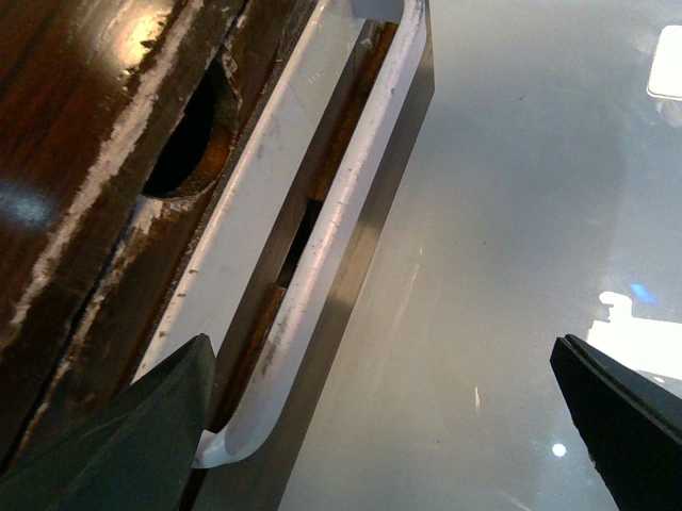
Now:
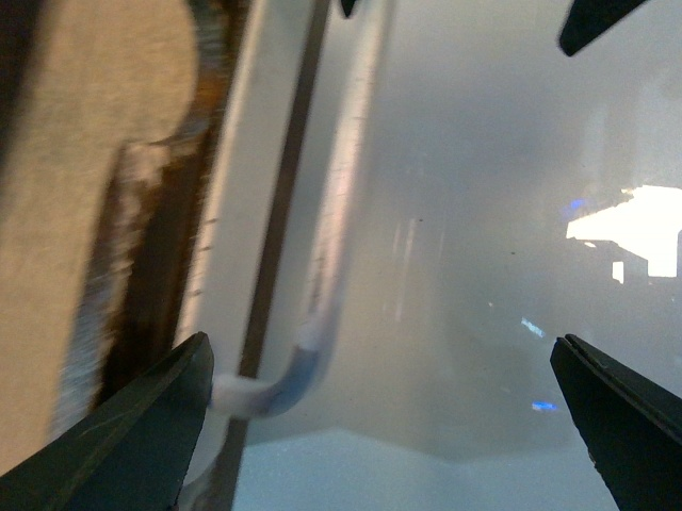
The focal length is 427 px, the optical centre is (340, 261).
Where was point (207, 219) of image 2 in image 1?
moved
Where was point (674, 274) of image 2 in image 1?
out of view
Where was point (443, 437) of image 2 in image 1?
out of view
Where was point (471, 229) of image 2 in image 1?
hidden
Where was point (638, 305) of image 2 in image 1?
out of view
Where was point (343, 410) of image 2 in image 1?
out of view
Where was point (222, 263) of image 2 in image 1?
moved
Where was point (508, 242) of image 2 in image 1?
hidden
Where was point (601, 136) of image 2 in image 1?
out of view
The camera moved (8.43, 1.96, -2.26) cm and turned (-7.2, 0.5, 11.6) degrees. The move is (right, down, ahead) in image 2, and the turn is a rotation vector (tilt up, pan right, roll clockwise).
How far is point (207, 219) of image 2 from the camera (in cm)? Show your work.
In image 1: it moved, so can't triangulate
Depth by eye ≈ 10.3 cm
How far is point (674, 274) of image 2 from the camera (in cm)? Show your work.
In image 1: out of view, so can't triangulate
Depth by eye ≈ 22.6 cm
